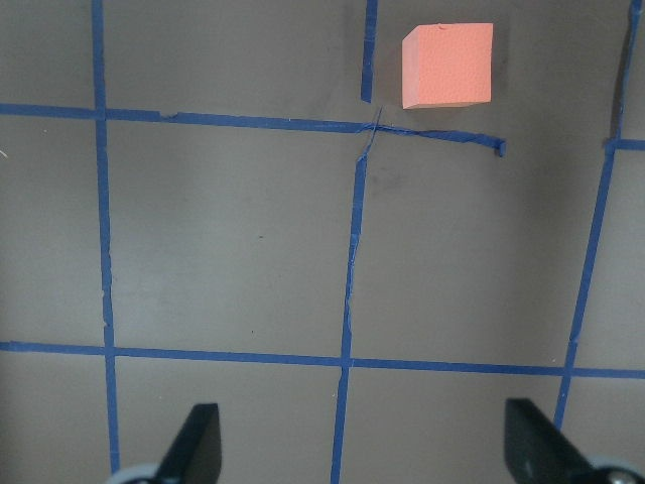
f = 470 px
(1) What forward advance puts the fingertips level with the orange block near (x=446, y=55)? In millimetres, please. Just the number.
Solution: 225
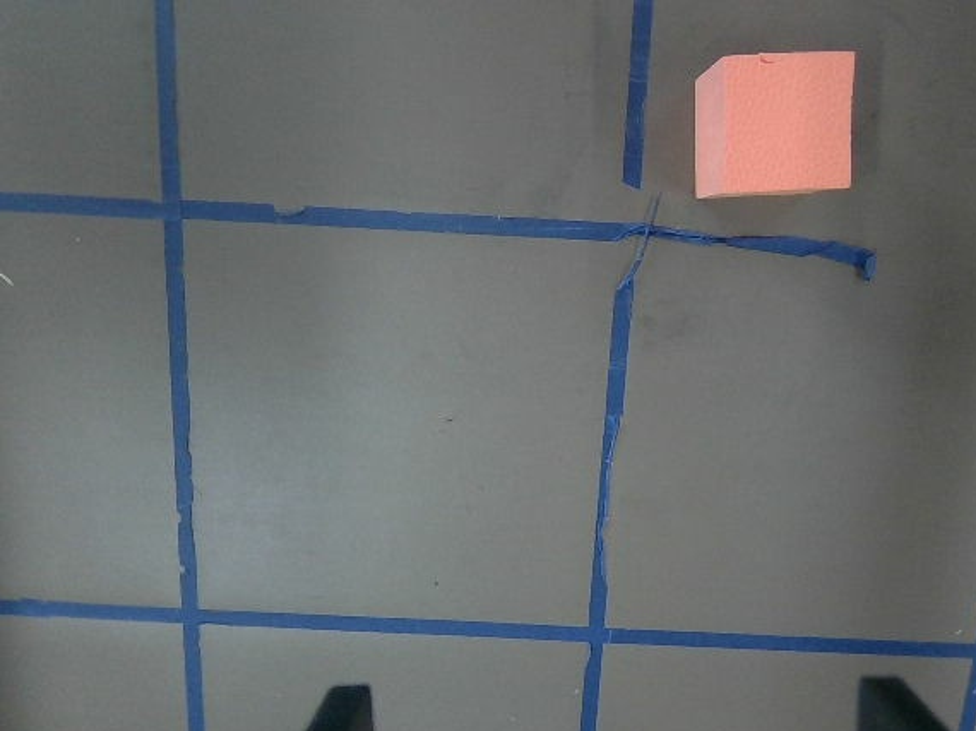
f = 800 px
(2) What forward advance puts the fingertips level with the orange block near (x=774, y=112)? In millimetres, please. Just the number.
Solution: 214
